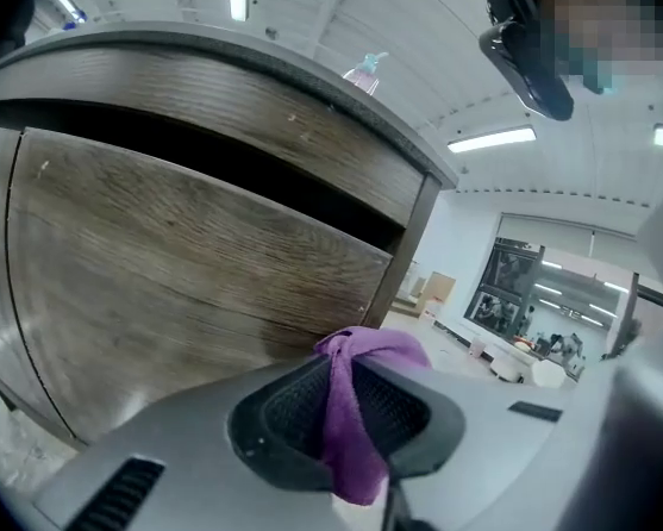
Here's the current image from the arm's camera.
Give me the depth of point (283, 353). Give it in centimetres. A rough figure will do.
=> 12 centimetres.
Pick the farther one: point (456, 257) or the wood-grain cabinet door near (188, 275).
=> Point (456, 257).
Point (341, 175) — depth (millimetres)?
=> 105 millimetres.
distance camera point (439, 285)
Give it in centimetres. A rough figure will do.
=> 331 centimetres.
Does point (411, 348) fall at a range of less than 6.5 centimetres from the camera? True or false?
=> False.
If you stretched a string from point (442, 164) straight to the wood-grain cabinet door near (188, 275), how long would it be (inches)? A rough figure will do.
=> 8 inches.
